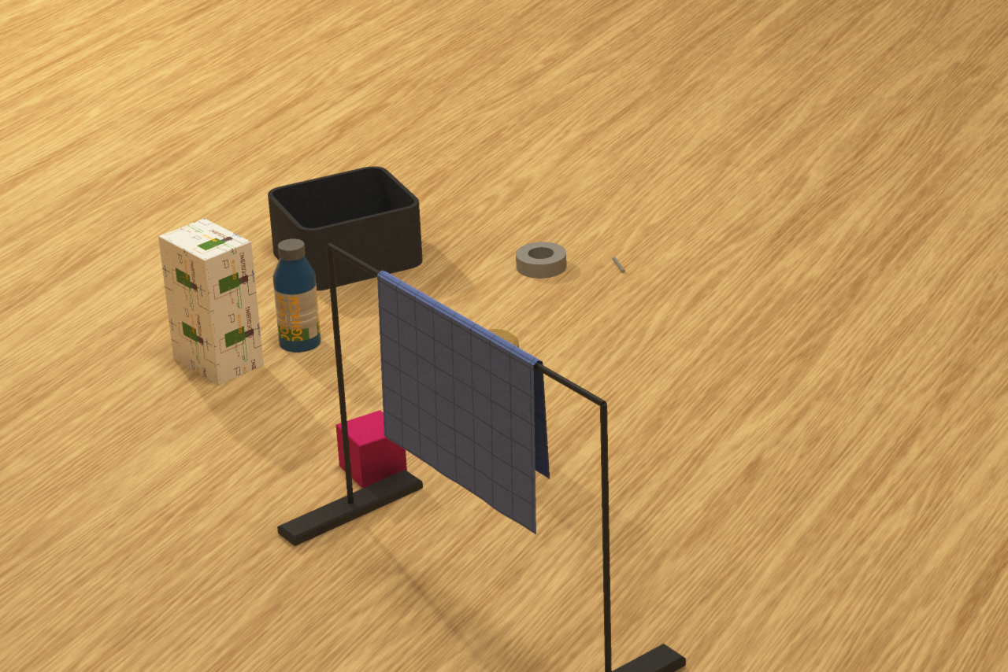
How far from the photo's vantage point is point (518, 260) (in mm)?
2715

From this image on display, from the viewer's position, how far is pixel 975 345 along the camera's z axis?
99.39 inches

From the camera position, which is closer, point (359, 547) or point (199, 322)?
point (359, 547)

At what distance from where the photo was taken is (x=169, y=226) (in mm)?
2875

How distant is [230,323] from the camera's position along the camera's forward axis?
2487 millimetres

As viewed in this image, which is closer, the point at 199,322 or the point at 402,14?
the point at 199,322

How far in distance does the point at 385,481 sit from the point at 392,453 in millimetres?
31

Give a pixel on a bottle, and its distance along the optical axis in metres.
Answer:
[296, 299], 2.534 metres

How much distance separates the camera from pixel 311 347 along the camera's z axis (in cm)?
257.0

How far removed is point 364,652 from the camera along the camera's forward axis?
6.759 ft

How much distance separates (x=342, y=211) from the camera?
9.260ft

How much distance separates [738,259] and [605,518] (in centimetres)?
89.7

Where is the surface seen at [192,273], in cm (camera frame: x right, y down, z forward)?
(-34.5, -6.9, 246.0)

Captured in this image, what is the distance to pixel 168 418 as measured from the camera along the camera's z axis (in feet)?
8.030

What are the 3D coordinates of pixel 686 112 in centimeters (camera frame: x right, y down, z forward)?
(25.8, -31.7, 313.9)

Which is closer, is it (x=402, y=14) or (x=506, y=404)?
(x=506, y=404)

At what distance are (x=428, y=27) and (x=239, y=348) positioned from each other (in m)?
1.093

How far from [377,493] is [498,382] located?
36.8 cm
